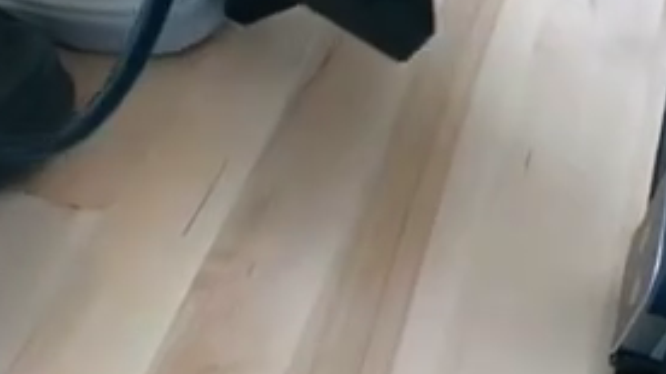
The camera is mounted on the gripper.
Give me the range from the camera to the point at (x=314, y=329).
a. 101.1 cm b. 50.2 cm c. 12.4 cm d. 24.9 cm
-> d.
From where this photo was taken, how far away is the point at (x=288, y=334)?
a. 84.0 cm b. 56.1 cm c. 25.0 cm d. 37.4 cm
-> c.
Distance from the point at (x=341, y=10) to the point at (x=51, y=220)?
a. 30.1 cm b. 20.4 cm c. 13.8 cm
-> c.
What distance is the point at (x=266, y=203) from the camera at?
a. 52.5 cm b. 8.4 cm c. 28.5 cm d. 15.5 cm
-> c.
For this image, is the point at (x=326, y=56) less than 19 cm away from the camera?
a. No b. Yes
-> a.
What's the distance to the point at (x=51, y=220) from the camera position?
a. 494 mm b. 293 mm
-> b.
